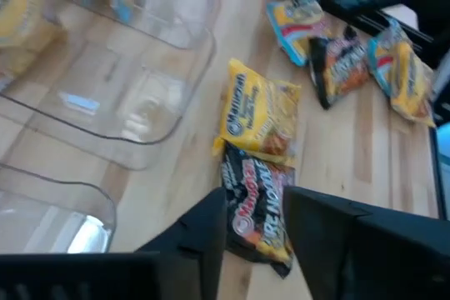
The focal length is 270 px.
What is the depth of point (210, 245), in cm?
6.7
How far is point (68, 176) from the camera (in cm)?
30.1
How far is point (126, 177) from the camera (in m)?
0.321
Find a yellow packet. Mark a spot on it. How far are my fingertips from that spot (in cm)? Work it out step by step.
Where the fingertips would meet: at (254, 200), depth ≈ 11.0 cm
Yellow packet: at (258, 117), depth ≈ 38.0 cm
Ahead = object depth - fingertip depth = 38.0 - 11.0 = 27.0 cm
Right of the fingertips ≈ 3.1 cm
Down from the fingertips ≈ -6.9 cm
Distance = √(ahead² + right² + down²) = √(27.0² + 3.1² + (-6.9)²) = 28.0 cm
